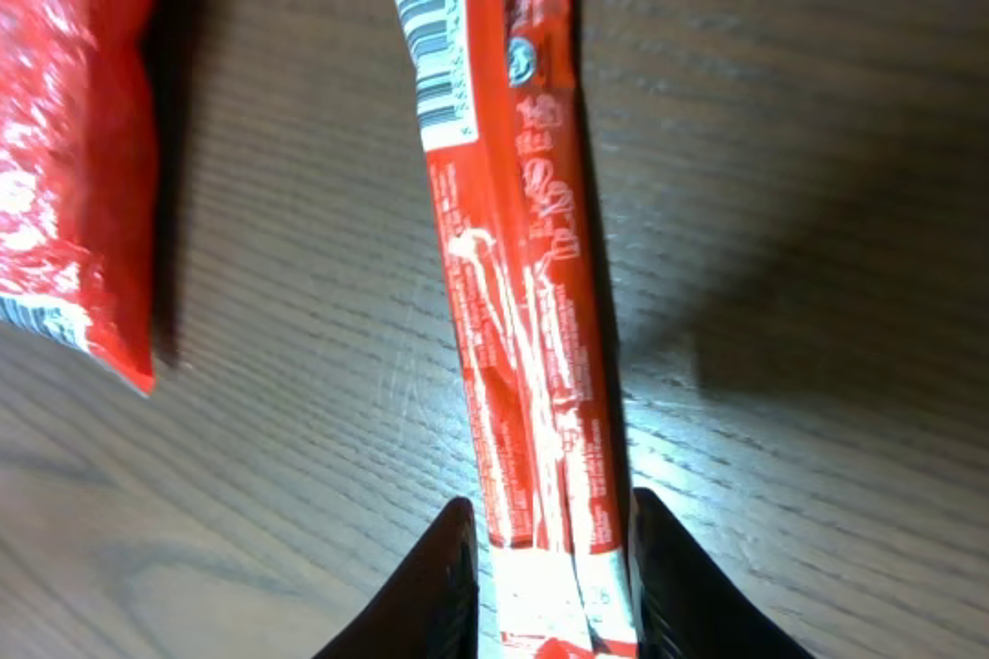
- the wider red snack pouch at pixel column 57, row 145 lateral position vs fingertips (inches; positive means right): -3.9
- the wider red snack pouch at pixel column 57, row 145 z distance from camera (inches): 4.7
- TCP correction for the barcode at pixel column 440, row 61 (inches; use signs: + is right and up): [-0.7, 2.8]
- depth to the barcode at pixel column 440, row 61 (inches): 4.0
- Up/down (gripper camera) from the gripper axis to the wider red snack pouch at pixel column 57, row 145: up
